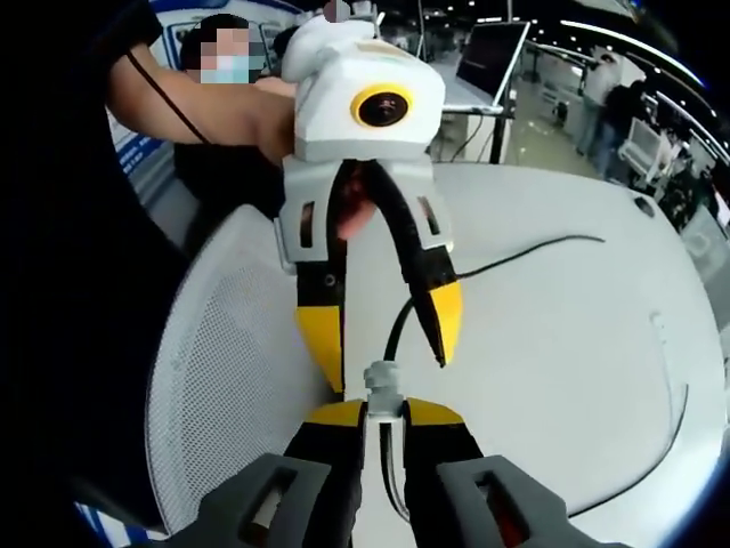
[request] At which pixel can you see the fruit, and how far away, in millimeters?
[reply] not found
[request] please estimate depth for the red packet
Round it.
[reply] not in this picture
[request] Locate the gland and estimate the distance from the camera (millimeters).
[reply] (382, 389), 111 millimetres
